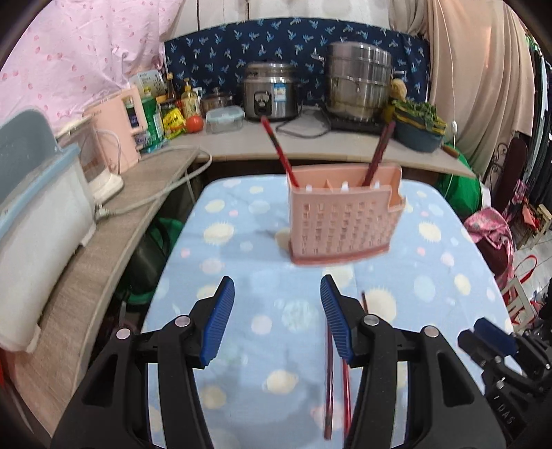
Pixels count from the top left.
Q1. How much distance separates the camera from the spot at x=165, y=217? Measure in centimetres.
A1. 71.8 cm or so.

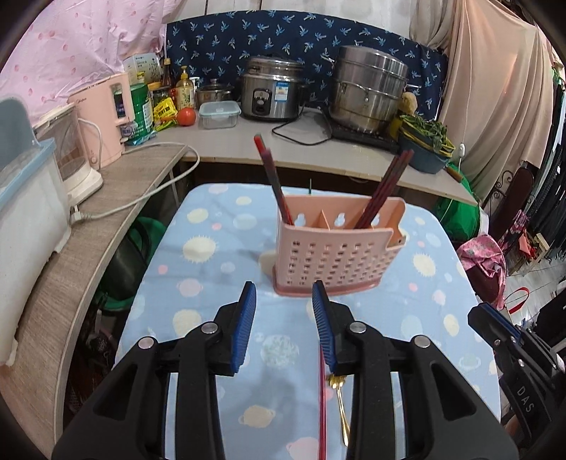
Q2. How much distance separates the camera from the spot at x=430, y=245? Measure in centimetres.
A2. 43.9 cm or so.

